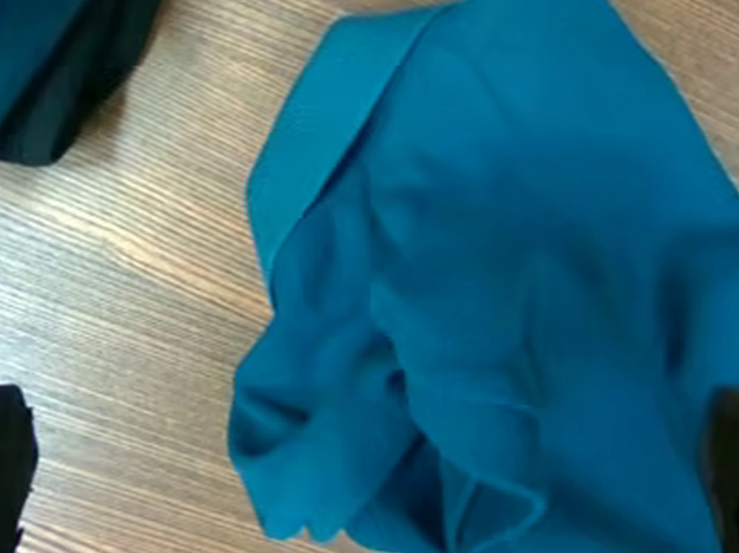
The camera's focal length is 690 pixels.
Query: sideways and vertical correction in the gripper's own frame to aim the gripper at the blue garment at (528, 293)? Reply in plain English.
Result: The in-plane displacement from the gripper axis to the blue garment at (528, 293) amounts to 6.6cm right and 10.0cm down.
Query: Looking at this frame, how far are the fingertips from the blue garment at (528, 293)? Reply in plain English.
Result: Right now, the blue garment at (528, 293) is 20.7cm from the gripper tips.
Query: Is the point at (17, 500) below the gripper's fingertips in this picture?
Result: Yes.
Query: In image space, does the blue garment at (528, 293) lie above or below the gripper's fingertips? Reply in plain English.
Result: The blue garment at (528, 293) appears above the gripper's fingertips in the image.
